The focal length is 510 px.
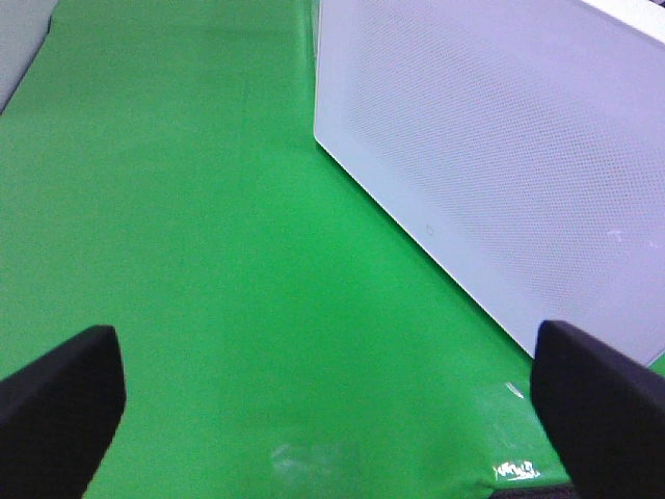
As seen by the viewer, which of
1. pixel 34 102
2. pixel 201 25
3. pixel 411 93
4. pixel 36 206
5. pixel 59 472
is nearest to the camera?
pixel 59 472

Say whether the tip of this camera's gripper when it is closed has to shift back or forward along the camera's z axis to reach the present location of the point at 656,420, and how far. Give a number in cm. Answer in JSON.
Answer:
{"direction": "back", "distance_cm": 3.9}

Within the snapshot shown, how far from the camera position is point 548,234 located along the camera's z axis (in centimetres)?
33.0

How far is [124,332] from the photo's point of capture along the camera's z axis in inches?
15.82

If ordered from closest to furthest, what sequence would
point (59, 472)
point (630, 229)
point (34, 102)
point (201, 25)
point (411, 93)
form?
point (59, 472), point (630, 229), point (411, 93), point (34, 102), point (201, 25)

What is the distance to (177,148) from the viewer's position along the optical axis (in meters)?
0.551

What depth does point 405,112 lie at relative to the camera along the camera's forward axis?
404 mm

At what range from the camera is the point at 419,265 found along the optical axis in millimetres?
459

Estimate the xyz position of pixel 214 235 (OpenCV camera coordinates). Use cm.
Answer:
(-10.7, 0.8, 47.1)

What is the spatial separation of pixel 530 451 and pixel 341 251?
0.214 meters

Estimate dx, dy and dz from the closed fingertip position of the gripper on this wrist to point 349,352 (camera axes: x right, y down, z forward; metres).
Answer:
(0.015, 0.066, 0.277)

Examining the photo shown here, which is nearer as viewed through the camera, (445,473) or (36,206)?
(445,473)

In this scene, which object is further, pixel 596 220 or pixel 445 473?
pixel 445 473

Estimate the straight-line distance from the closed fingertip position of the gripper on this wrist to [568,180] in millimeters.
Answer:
234

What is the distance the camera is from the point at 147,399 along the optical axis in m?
0.367

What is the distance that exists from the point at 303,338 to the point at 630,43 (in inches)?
11.32

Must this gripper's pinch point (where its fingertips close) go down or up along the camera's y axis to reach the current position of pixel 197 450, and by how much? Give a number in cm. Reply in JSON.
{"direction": "down", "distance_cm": 11.8}

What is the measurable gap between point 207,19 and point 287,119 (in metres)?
0.263

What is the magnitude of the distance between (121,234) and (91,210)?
4.5 centimetres

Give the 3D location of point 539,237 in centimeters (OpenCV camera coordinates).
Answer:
(13.7, 0.7, 33.8)

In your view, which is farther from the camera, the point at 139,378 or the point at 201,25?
the point at 201,25

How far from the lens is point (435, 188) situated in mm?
410

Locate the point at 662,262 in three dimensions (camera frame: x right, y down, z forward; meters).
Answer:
(0.174, 0.019, 0.271)

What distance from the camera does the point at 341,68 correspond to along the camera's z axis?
0.462 m

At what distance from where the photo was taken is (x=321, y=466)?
0.341 metres

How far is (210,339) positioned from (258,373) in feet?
0.159

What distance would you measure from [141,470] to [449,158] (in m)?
0.300
